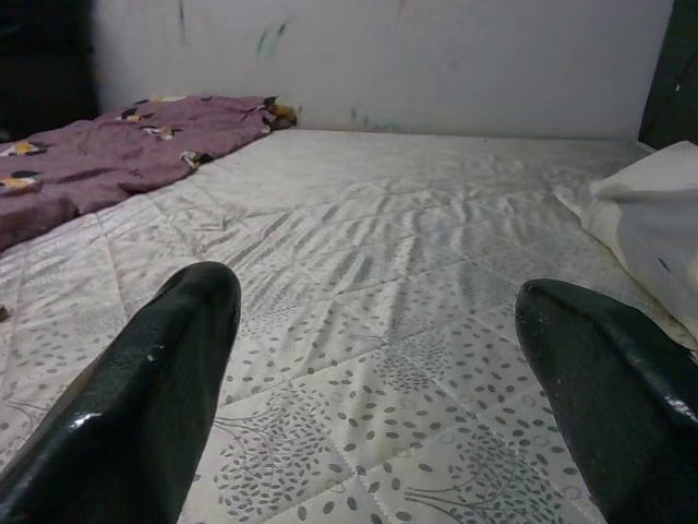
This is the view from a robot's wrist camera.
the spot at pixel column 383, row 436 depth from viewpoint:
0.31 meters
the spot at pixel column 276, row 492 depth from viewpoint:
0.27 meters
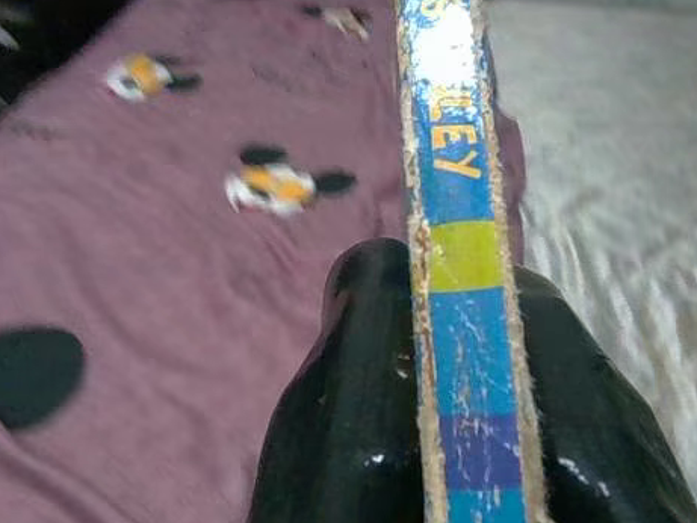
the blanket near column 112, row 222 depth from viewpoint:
0.59 meters
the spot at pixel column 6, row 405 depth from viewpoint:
0.42 meters
